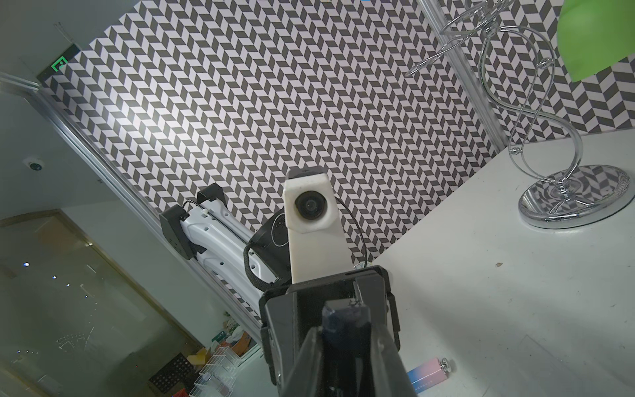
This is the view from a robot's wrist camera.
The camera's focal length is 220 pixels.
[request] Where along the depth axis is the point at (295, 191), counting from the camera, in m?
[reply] 0.151 m
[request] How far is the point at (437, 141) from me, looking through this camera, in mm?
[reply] 719 mm
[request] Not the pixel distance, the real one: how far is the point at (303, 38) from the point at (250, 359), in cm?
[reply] 88.2 cm
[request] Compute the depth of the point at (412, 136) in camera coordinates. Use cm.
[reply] 70.4 cm
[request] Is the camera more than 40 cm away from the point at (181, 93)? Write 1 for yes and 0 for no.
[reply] 1
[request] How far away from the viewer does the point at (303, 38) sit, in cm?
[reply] 60.7 cm
